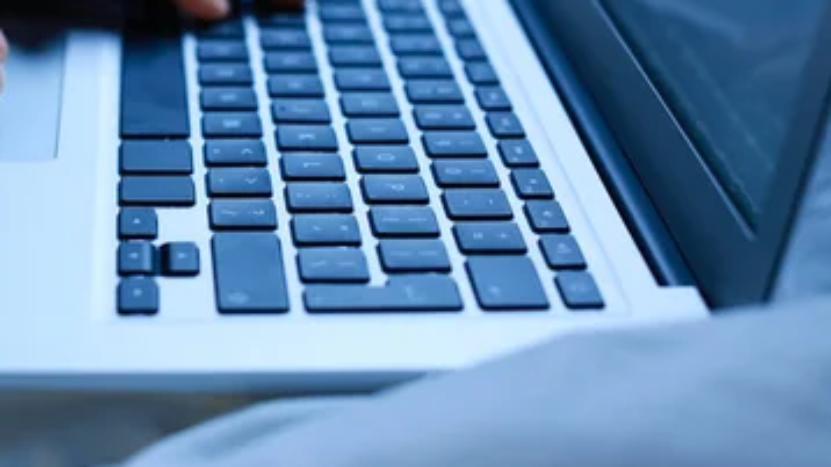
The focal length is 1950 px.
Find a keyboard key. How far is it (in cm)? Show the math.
Location: (386, 296)
Edges: (305, 300), (458, 293)
Apparent size = sqrt((458 - 305)^2 + (300 - 293)^2) = 153 px
Actual size ≈ 3.3 cm
Depth = focal length * actual size / apparent size = 1950 * 3.3 / 153 = 42.1 cm
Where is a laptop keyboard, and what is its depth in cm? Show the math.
Location: (335, 156)
Edges: (121, 101), (567, 221)
Apparent size = sqrt((567 - 121)^2 + (221 - 101)^2) = 462 px
Actual size ≈ 11.2 cm
Depth = focal length * actual size / apparent size = 1950 * 11.2 / 462 = 47.3 cm
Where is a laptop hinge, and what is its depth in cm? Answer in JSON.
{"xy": [597, 135], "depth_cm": 49.5}
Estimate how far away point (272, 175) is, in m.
0.469
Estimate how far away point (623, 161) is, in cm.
48.4
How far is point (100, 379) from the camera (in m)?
0.409
